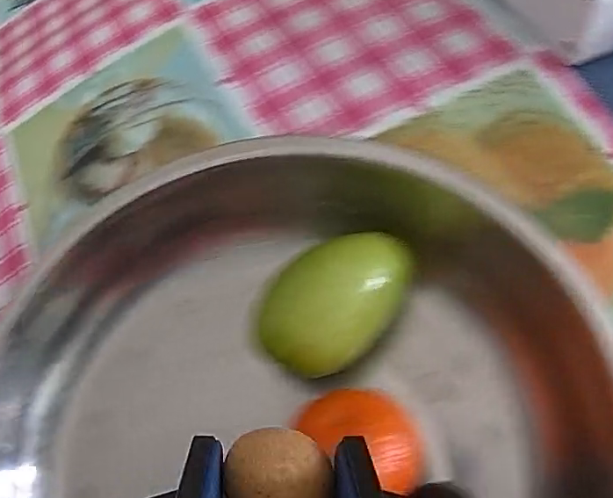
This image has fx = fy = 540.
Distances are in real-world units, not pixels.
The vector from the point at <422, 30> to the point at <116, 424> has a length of 21.8 centimeters.
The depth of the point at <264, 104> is 23.6 centimeters.
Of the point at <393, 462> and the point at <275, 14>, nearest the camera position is the point at <393, 462>.
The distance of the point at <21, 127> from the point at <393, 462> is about 25.6 centimeters.
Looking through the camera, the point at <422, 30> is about 23.7 centimeters away.
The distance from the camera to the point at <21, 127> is 26.4 centimeters.
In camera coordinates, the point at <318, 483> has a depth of 10.6 centimeters.
